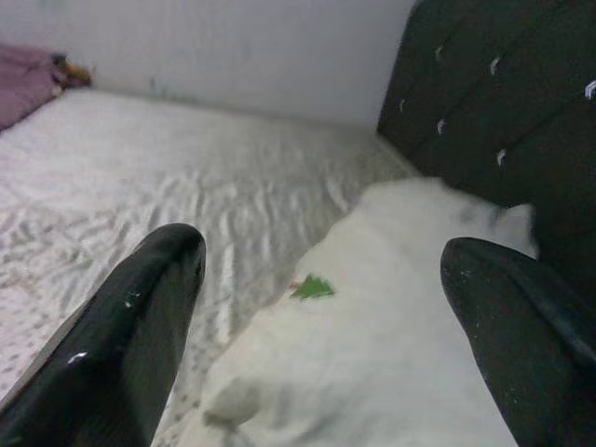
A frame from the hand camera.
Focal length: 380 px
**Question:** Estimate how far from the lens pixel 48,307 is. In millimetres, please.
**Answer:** Roughly 477 mm from the viewpoint.

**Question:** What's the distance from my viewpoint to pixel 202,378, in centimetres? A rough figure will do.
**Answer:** Close to 44 cm.

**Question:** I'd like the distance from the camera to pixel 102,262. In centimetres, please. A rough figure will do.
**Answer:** Roughly 57 cm.

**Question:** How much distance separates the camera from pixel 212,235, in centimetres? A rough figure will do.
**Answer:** Its depth is about 69 cm.

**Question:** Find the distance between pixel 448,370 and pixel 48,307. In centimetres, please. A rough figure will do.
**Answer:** Around 47 cm.

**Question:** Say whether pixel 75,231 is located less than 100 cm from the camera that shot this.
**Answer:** Yes.

